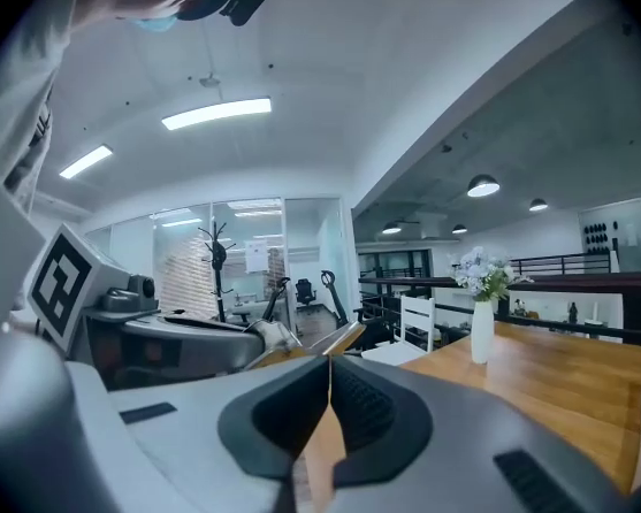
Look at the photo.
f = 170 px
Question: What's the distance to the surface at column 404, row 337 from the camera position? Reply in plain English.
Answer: In this image, the depth of the surface at column 404, row 337 is roughly 4.3 feet.

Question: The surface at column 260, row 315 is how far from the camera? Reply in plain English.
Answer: In this image, the depth of the surface at column 260, row 315 is roughly 7.9 feet.

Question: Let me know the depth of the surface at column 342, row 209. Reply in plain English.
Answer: The estimated depth of the surface at column 342, row 209 from the camera is 8.9 feet.

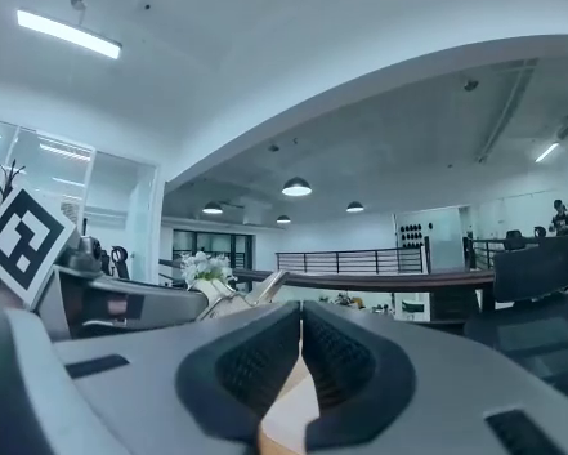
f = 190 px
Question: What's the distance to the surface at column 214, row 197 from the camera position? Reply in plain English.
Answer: In this image, the depth of the surface at column 214, row 197 is roughly 19.1 feet.

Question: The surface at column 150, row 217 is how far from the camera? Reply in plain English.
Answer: In this image, the depth of the surface at column 150, row 217 is roughly 8.1 feet.

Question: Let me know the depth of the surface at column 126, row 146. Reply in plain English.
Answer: The estimated depth of the surface at column 126, row 146 from the camera is 7.2 feet.

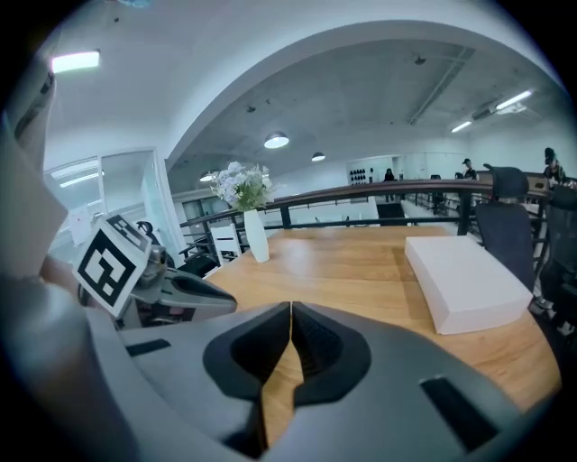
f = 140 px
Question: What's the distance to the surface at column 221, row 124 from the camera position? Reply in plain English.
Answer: In this image, the depth of the surface at column 221, row 124 is roughly 8.9 feet.

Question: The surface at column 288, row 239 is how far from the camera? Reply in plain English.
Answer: In this image, the depth of the surface at column 288, row 239 is roughly 2.5 feet.

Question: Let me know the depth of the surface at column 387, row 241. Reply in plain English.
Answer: The estimated depth of the surface at column 387, row 241 from the camera is 1.6 feet.

